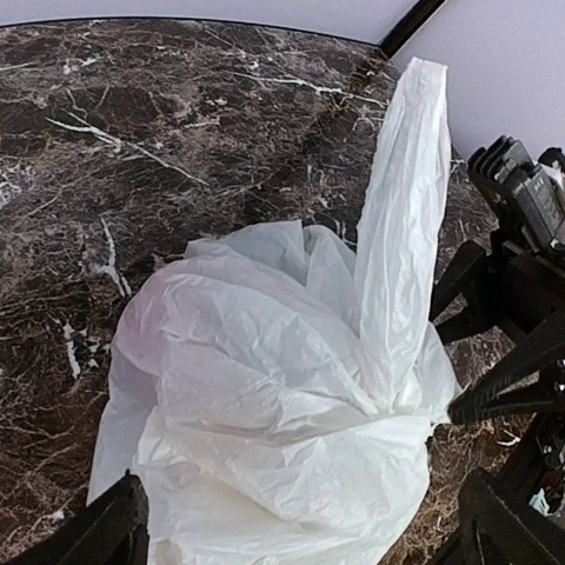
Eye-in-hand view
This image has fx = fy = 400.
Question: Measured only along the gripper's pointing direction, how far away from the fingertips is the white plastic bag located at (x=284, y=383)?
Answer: 84 mm

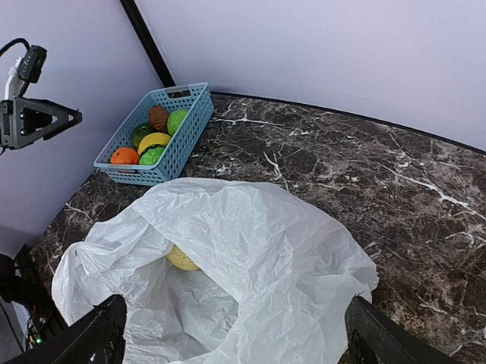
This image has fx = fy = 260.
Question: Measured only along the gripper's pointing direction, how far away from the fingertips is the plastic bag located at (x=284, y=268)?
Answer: 88 mm

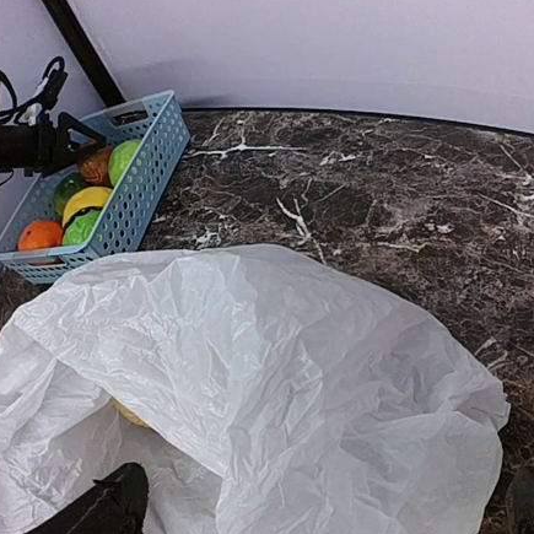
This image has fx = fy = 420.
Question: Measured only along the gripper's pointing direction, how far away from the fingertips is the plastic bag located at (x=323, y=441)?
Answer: 48 mm

